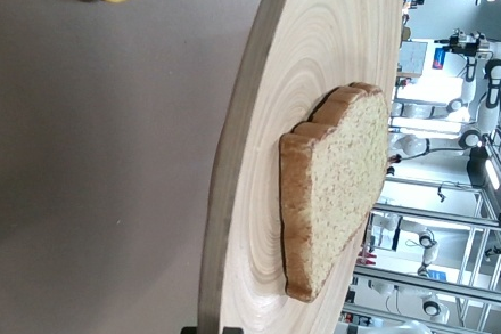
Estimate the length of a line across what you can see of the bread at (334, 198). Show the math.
True size: about 10.1 cm
Endpoints: (334, 89), (334, 266)
Size in the image = 266 - 89 = 177 px
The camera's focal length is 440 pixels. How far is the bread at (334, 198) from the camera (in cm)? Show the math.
Depth = focal length * true size / size in the image = 440 * 10.1 / 177 = 25.1 cm
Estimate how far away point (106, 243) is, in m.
0.369
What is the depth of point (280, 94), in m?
0.194
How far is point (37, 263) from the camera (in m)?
0.295
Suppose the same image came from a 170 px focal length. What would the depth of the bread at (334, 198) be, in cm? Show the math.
Depth = focal length * true size / size in the image = 170 * 10.1 / 177 = 9.7 cm
